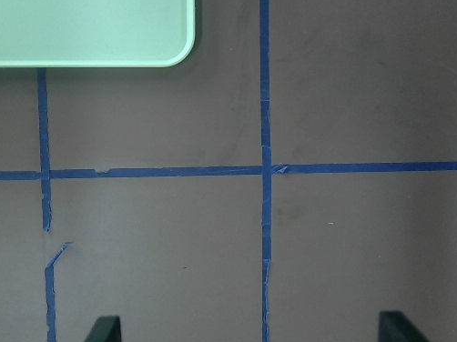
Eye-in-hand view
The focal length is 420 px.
Looking through the wrist camera, the vertical separation between the gripper's forward line and the rectangular mint-green tray located at (x=49, y=7) is 20 cm up.
The z-distance from the camera to the rectangular mint-green tray located at (x=49, y=7) is 45 cm.
Lining my fingers up with the rectangular mint-green tray located at (x=49, y=7) takes a sideways move of 19 cm to the left.
